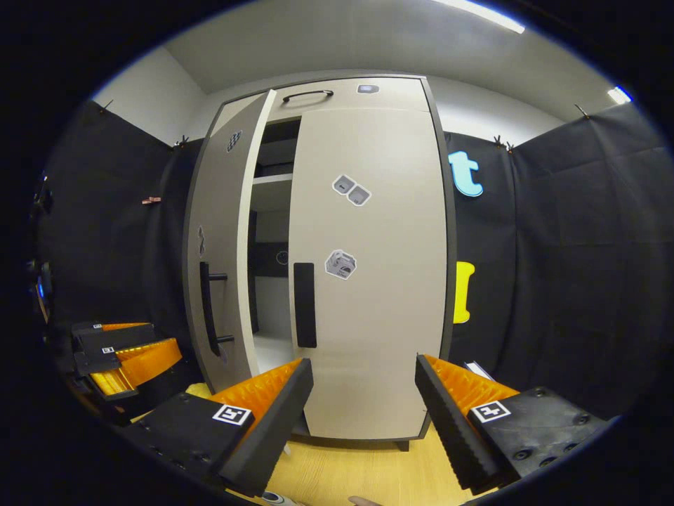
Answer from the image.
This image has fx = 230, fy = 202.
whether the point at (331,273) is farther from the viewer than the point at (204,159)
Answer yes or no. no
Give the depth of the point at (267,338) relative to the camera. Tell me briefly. 0.589 m, roughly.
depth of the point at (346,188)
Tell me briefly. It's roughly 0.316 m from the lens.
